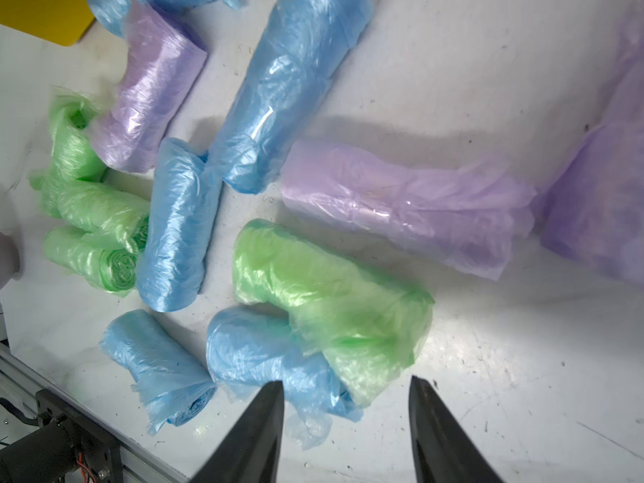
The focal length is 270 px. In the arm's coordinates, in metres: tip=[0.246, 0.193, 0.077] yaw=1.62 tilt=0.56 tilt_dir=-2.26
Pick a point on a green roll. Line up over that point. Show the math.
Green roll: pixel (332, 309)
Spot straight below the gripper: (367, 366)
Error right in the picture: about -0.018 m
Error up in the picture: about 0.020 m
Picture right, in the arm's axes = (cos(yaw), sin(yaw)) = (cos(1.62), sin(1.62)) = (-0.049, 0.999)
Picture up, in the arm's axes = (-sin(yaw), cos(yaw)) = (-0.999, -0.049)
Move = error right * picture right + error up * picture up = -0.018 * (-0.049, 0.999) + 0.020 * (-0.999, -0.049) = (-0.019, -0.019) m
Target = tip + move = (0.246, 0.193) + (-0.019, -0.019) = (0.227, 0.174) m
Distance to move = sqrt((-0.019)^2 + (-0.019)^2) = 0.027 m
Lined up to begin with (within 0.02 m)? 0.027 >= 0.02, so no
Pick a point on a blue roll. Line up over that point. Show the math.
Blue roll: pixel (261, 356)
Spot straight below the gripper: (367, 366)
Error right in the picture: about -0.066 m
Error up in the picture: about -0.014 m (measured in the arm's xy plane; from this camera angle, the point appears above the landing spot)
Picture right, in the arm's axes = (cos(yaw), sin(yaw)) = (cos(1.62), sin(1.62)) = (-0.049, 0.999)
Picture up, in the arm's axes = (-sin(yaw), cos(yaw)) = (-0.999, -0.049)
Move = error right * picture right + error up * picture up = -0.066 * (-0.049, 0.999) + (-0.014) * (-0.999, -0.049) = (0.017, -0.065) m
Target = tip + move = (0.246, 0.193) + (0.017, -0.065) = (0.263, 0.128) m
Distance to move = sqrt(0.017^2 + (-0.065)^2) = 0.067 m
Lined up to begin with (within 0.02 m)? 0.067 >= 0.02, so no
